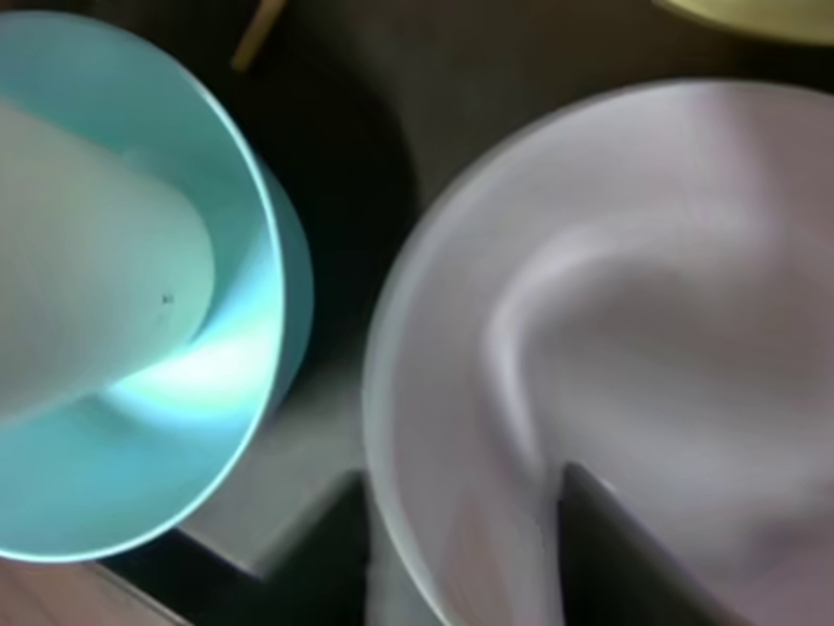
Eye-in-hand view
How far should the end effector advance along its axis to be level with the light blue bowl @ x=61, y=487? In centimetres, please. About 4.0 cm
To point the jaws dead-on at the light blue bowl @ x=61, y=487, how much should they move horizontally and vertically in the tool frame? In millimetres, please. 102 mm left, 31 mm down
